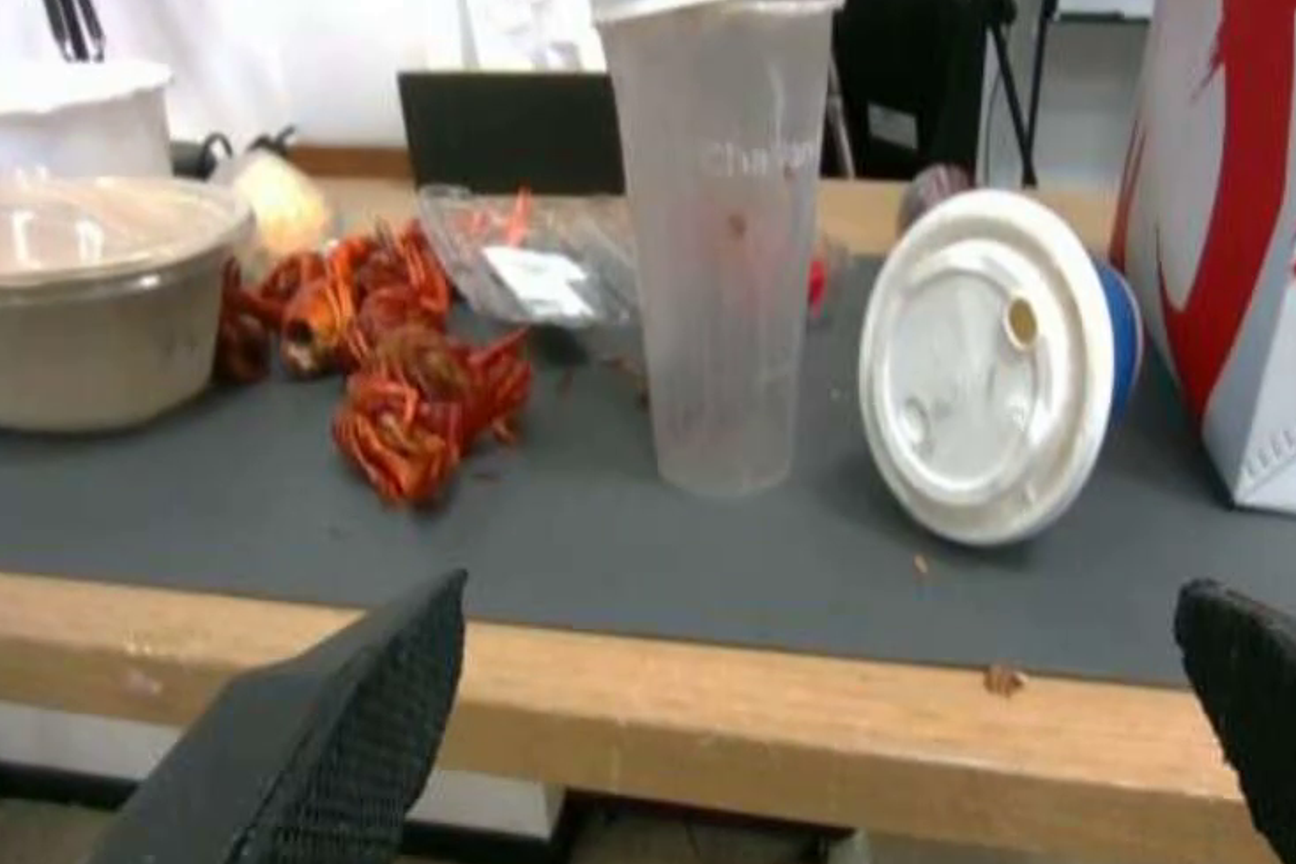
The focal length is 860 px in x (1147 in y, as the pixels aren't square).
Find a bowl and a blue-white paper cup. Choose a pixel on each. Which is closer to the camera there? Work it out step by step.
Bowl: pixel (55, 299), depth ≈ 32.5 cm
Blue-white paper cup: pixel (999, 340), depth ≈ 27.8 cm
Comparison: 27.8 < 32.5
Answer: blue-white paper cup
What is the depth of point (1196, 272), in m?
0.367
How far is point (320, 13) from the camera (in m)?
0.811
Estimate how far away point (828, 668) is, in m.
0.260
